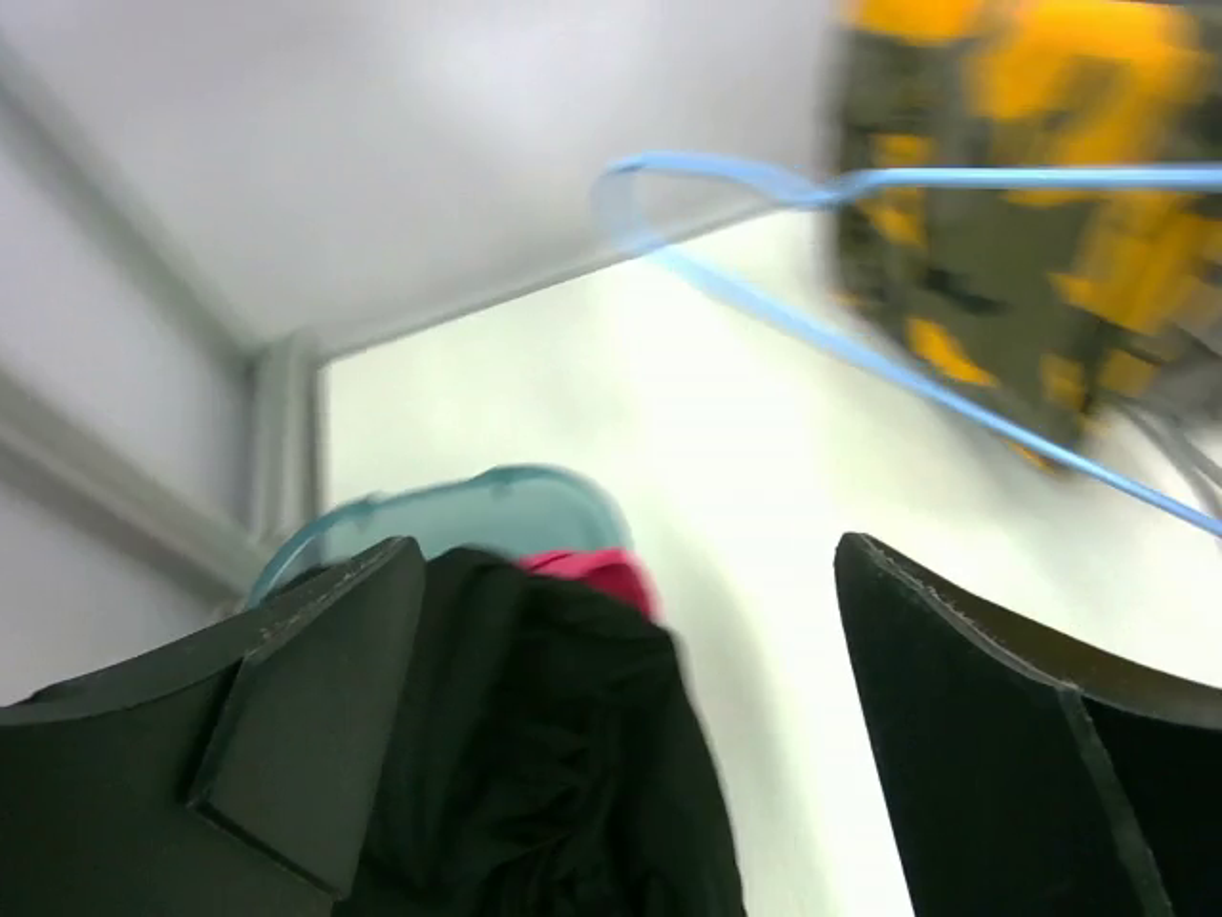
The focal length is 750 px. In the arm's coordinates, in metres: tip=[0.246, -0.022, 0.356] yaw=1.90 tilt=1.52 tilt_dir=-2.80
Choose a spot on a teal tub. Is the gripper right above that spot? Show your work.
Teal tub: at (459, 507)
Spot straight below the gripper: (760, 854)
Offset right in the image ≈ -0.177 m
Offset up in the image ≈ 0.204 m
Image right, in the arm's axes = (cos(yaw), sin(yaw)) = (cos(1.90), sin(1.90)) = (-0.323, 0.946)
Image up, in the arm's axes = (-sin(yaw), cos(yaw)) = (-0.946, -0.323)
Move = offset right × image right + offset up × image up = -0.177 × (-0.323, 0.946) + 0.204 × (-0.946, -0.323) = (-0.136, -0.233) m
Goal = tip + move = (0.246, -0.022) + (-0.136, -0.233) = (0.110, -0.255) m
Length of the move = √((-0.136)² + (-0.233)²) = 0.270 m
Lined up (within 0.02 m)? 0.270 ≥ 0.02, so no
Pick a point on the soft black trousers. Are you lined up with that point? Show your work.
Soft black trousers: at (554, 765)
Spot straight below the gripper: (760, 854)
Offset right in the image ≈ -0.080 m
Offset up in the image ≈ 0.017 m
Image right, in the arm's axes = (cos(yaw), sin(yaw)) = (cos(1.90), sin(1.90)) = (-0.323, 0.946)
Image up, in the arm's axes = (-sin(yaw), cos(yaw)) = (-0.946, -0.323)
Move = offset right × image right + offset up × image up = -0.080 × (-0.323, 0.946) + 0.017 × (-0.946, -0.323) = (0.010, -0.081) m
Goal = tip + move = (0.246, -0.022) + (0.010, -0.081) = (0.256, -0.103) m
Length of the move = √(0.010² + (-0.081)²) = 0.082 m
Lined up (within 0.02 m)? 0.082 ≥ 0.02, so no
